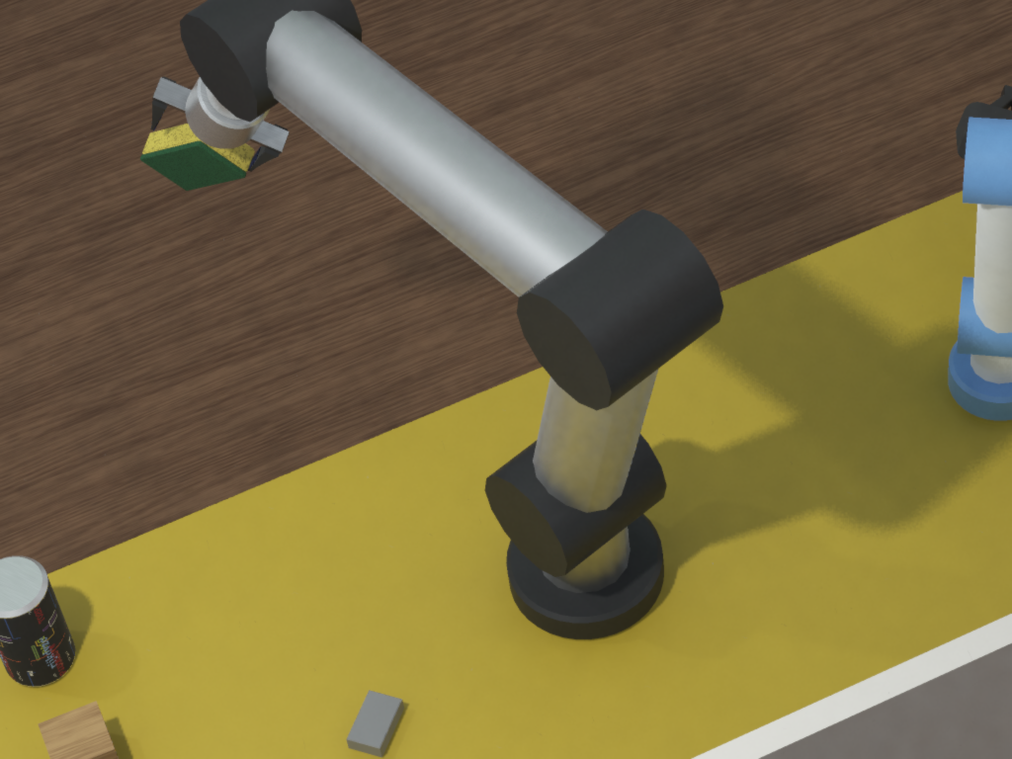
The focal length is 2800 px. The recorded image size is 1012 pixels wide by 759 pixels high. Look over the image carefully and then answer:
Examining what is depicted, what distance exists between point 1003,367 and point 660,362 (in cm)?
56.5

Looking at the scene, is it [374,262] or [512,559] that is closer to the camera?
[512,559]

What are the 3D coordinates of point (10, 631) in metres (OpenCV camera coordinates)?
(-0.437, 0.222, 2.471)

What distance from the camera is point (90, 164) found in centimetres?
392.6

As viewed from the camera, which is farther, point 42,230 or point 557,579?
point 42,230

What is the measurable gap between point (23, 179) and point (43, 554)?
0.65m

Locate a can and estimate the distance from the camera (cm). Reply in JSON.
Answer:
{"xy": [32, 625], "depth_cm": 247.3}

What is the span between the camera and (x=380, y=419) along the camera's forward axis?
3.60 meters

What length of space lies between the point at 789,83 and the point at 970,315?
139.0cm

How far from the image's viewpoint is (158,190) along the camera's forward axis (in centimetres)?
388.3

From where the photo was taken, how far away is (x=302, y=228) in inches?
150.13

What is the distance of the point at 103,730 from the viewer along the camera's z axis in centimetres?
244.8

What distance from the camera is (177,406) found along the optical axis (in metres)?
3.64

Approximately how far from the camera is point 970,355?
8.600ft

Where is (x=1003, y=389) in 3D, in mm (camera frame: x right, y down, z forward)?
(464, 10, 2609)

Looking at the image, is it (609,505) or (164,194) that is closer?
(609,505)

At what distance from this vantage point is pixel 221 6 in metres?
2.40

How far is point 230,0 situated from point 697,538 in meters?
0.65
